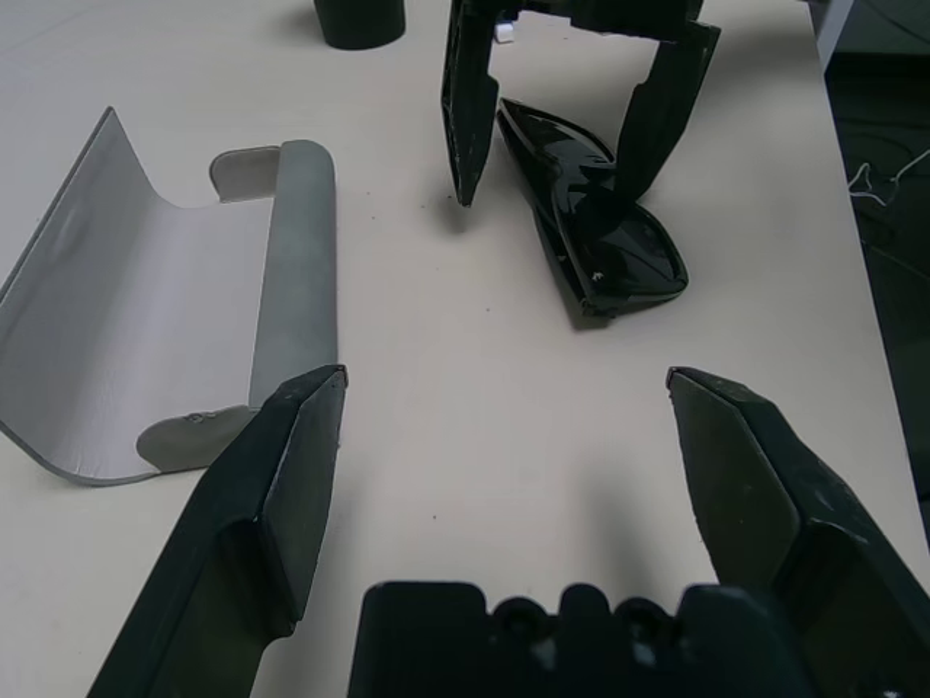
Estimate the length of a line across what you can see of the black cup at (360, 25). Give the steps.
Physical size ≈ 5.7 cm
Opposite edges: (321, 25), (404, 25)
Size in pixels = 404 - 321 = 83 px
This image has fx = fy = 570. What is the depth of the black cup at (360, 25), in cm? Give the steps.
Distance from the camera = focal length × physical size / size in pixels = 570 × 5.7 / 83 = 39.1 cm
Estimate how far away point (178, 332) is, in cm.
21.7
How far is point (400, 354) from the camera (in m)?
0.20
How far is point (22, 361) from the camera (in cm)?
16.0
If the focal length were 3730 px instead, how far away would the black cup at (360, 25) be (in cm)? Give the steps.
Distance from the camera = focal length × physical size / size in pixels = 3730 × 5.7 / 83 = 256.2 cm
